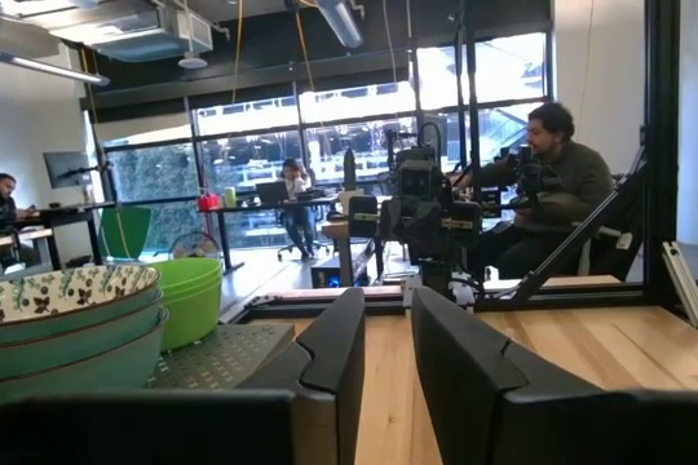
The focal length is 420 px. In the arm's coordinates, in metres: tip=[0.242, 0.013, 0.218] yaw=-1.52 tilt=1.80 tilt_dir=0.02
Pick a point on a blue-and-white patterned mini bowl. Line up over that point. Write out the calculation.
Blue-and-white patterned mini bowl: pixel (0, 324)
Going straight down, the gripper lands: below the image
Offset right in the image ≈ -0.181 m
Offset up in the image ≈ 0.084 m
Image right, in the arm's axes = (cos(yaw), sin(yaw)) = (cos(-1.52), sin(-1.52)) = (0.051, -0.999)
Image up, in the arm's axes = (-sin(yaw), cos(yaw)) = (0.999, 0.051)
Move = offset right · image right + offset up · image up = -0.181 · (0.051, -0.999) + 0.084 · (0.999, 0.051) = (0.075, 0.185) m
Target = tip + move = (0.242, 0.013) + (0.075, 0.185) = (0.317, 0.198) m
Length of the move = √(0.075² + 0.185²) = 0.200 m
Lined up before the move (within 0.02 m)? 0.200 ≥ 0.02, so no
